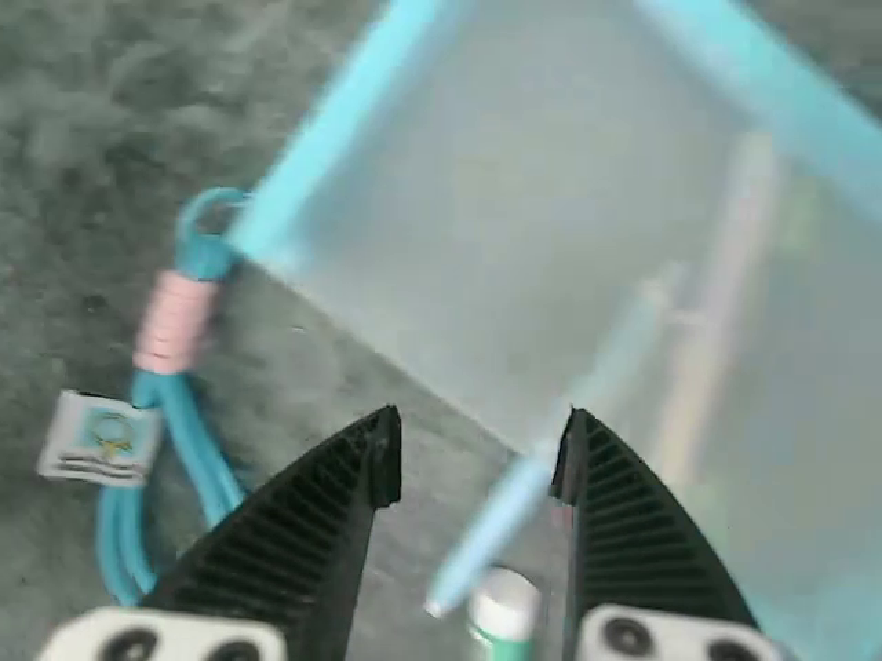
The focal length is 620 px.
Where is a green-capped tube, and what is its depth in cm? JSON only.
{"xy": [503, 606], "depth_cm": 21.6}
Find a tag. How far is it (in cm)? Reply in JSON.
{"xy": [95, 438], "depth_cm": 20.5}
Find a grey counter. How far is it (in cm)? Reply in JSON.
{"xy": [83, 112], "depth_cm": 17.9}
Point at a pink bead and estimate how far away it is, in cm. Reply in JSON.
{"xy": [177, 317], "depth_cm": 19.3}
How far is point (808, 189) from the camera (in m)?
0.191
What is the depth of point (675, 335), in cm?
20.0
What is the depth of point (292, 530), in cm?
9.5
